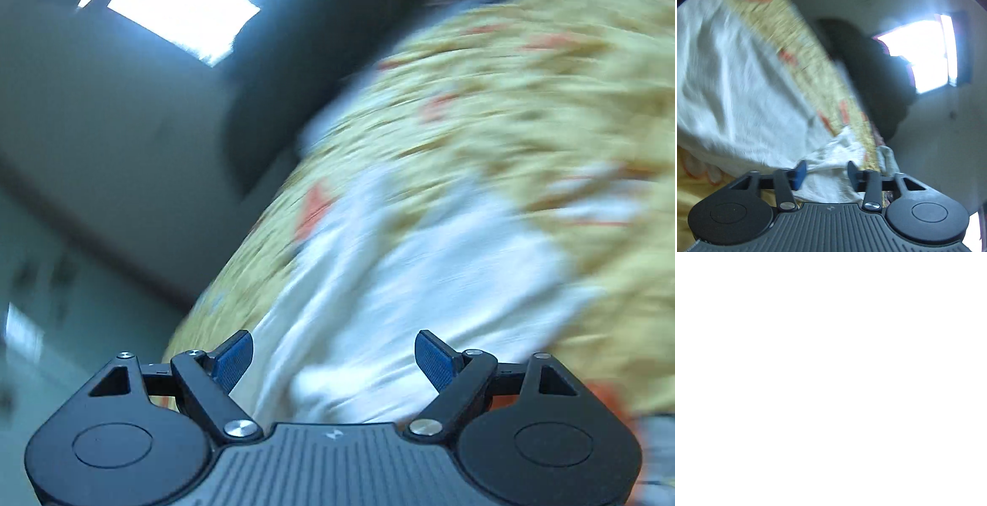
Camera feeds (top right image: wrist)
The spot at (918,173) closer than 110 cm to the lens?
no
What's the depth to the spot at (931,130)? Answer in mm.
1985 mm
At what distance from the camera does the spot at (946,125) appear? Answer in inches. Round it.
73 in
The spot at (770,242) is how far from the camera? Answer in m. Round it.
0.04 m
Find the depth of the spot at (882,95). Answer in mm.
1645 mm
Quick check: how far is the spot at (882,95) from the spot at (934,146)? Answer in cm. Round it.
130 cm
